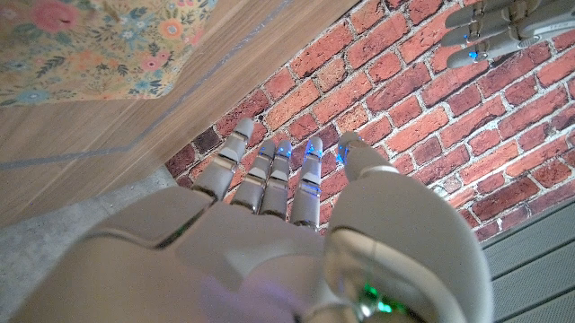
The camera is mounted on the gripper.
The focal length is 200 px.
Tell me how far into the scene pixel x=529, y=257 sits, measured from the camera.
In camera coordinates, pixel x=529, y=257 has a depth of 1183 mm.

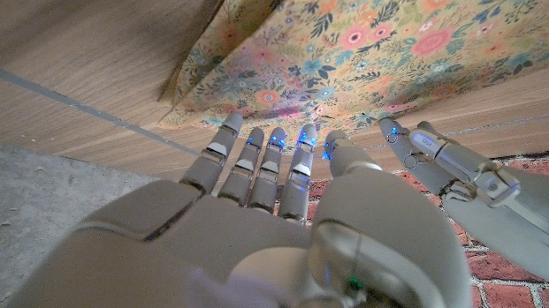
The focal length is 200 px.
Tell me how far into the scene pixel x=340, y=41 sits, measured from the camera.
In camera coordinates, pixel x=340, y=41 has a depth of 131 mm.

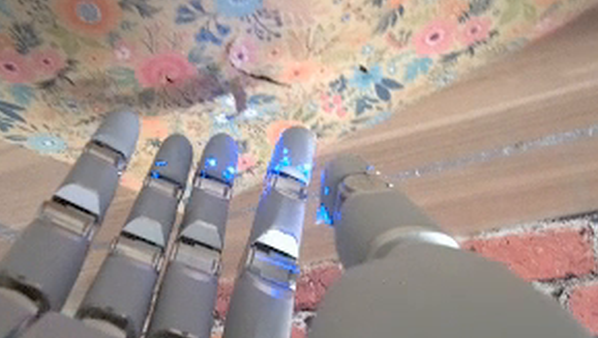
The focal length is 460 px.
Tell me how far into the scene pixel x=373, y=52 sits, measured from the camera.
In camera coordinates, pixel x=373, y=52 has a depth of 207 mm.

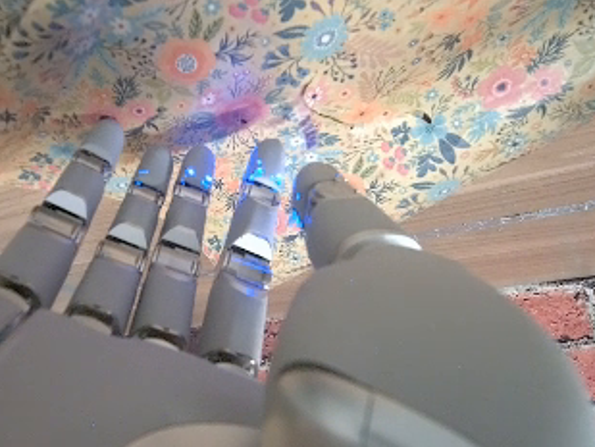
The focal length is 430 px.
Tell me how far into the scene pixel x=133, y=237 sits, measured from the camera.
In camera coordinates, pixel x=133, y=237 has a depth of 127 mm.

